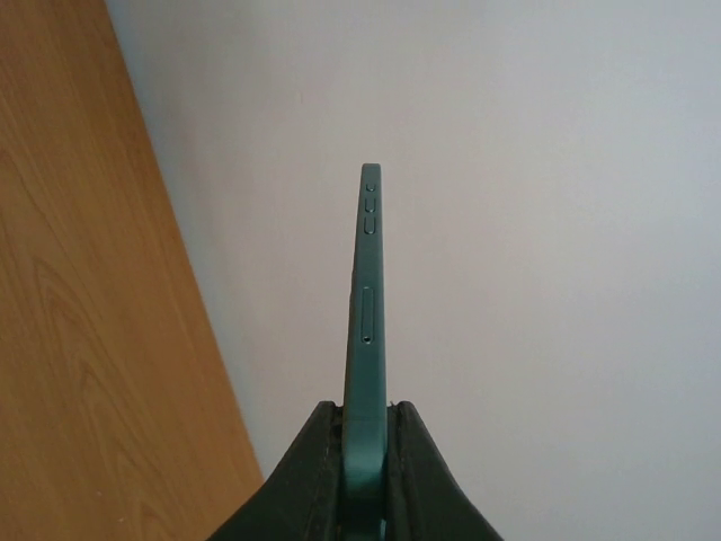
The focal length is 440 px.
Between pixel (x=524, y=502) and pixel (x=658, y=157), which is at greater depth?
pixel (x=524, y=502)
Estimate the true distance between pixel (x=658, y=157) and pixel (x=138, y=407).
56.5 centimeters
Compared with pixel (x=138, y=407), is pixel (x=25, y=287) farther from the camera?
no
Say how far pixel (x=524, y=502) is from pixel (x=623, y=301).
28.4 centimeters
